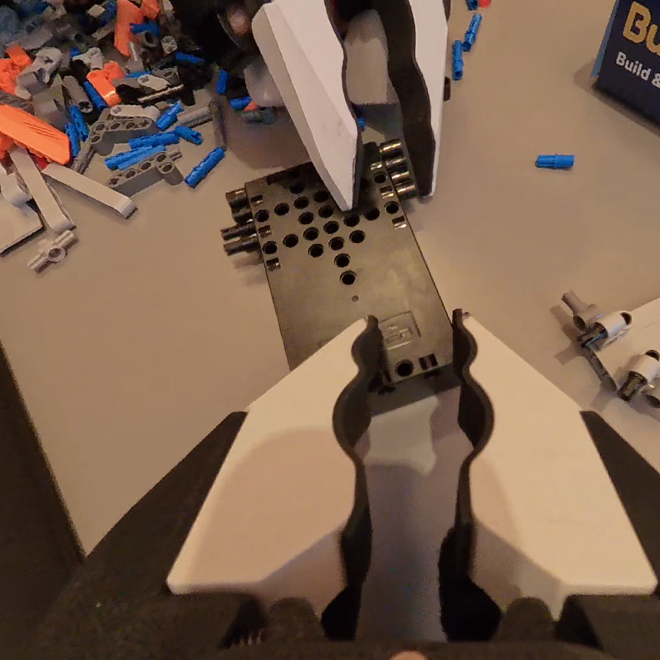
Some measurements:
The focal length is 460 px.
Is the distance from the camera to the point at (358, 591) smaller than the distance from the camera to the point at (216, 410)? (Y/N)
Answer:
Y
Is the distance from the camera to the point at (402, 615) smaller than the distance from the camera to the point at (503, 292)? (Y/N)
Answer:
Y
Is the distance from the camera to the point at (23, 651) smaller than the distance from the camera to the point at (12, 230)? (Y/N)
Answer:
Y
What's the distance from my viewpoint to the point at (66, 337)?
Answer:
22.0 cm
